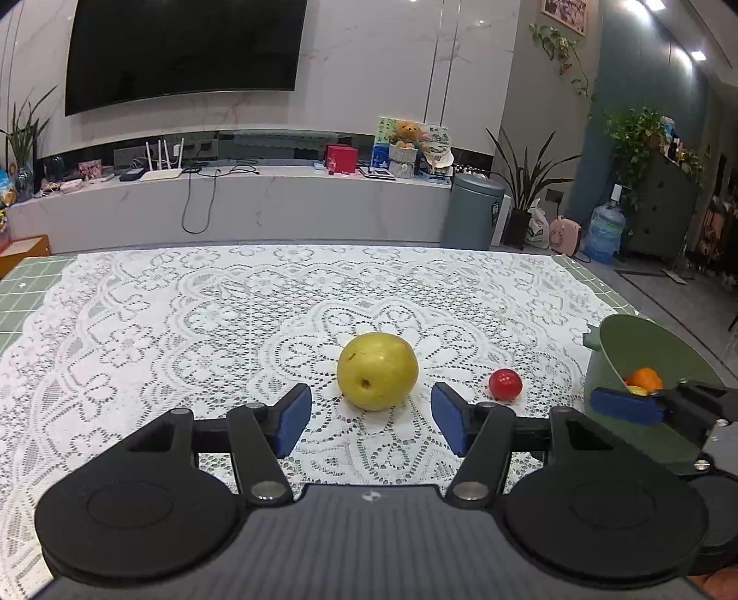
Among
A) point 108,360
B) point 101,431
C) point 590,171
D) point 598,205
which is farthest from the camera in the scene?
point 598,205

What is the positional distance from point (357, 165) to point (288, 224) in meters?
0.494

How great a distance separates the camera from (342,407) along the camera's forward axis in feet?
0.872

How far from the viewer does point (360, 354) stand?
245 millimetres

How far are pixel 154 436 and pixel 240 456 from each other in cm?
2.9

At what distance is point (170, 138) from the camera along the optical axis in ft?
4.278

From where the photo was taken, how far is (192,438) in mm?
78

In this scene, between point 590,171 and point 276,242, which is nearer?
point 276,242

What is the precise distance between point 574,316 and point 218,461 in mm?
485

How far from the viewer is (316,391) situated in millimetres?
277

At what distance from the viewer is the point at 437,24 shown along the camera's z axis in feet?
4.340

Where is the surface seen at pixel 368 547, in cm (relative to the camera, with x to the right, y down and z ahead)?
(-0.1, 3.8, 4.6)

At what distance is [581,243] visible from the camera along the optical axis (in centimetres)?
215.5

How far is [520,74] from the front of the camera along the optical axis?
155.8 centimetres

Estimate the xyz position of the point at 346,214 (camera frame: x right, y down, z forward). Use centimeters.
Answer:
(-11.5, -42.9, 153.7)

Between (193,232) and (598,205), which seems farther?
(598,205)

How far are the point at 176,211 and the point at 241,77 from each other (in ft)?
2.196

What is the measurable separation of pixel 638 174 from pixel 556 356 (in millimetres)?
2551

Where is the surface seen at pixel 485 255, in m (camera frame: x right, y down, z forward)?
(0.204, -0.094, 0.592)

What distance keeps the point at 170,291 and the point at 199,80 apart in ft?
4.513

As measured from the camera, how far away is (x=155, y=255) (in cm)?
43.8

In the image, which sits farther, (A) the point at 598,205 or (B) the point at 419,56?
(A) the point at 598,205

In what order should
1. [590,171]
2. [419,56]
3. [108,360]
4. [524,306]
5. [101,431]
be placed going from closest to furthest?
[101,431] → [108,360] → [524,306] → [419,56] → [590,171]
